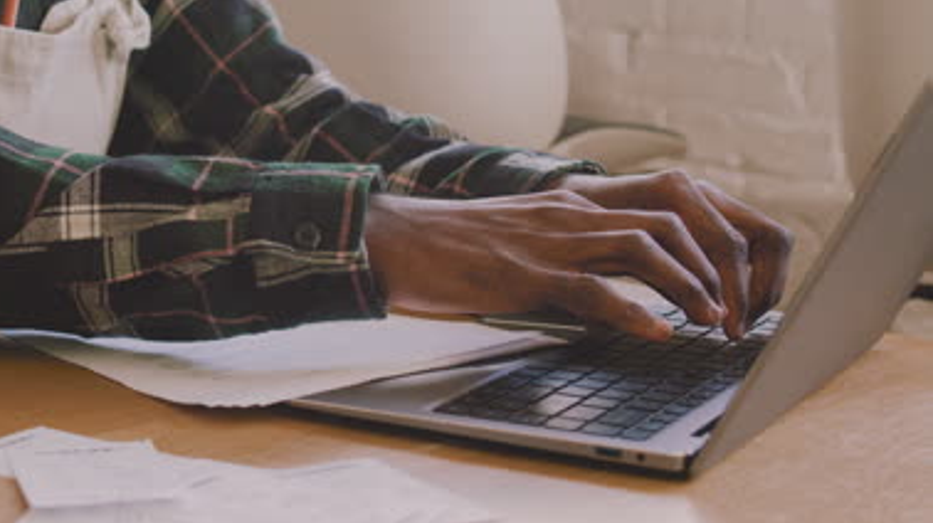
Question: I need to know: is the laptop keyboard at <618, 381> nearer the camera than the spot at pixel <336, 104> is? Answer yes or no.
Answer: yes

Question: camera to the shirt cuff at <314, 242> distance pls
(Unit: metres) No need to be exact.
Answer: Maybe 1.15 metres.

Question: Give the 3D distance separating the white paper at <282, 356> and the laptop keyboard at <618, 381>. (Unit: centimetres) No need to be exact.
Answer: Somewhere around 18 centimetres.

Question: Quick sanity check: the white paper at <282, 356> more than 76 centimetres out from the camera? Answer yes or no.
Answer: yes

